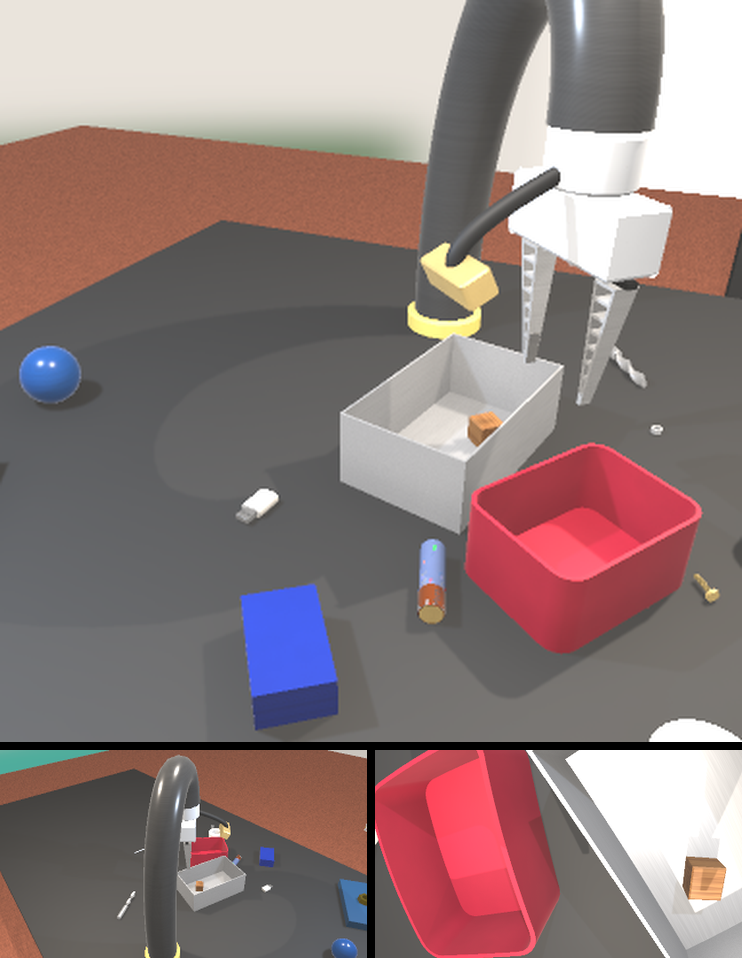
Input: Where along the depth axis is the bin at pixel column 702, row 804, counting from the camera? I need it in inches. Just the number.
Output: 6.3
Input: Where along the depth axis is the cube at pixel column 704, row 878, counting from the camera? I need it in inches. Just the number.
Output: 5.9
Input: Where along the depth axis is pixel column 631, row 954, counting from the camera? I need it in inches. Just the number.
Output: 8.3
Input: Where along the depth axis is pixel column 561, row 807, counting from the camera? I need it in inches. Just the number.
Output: 7.4
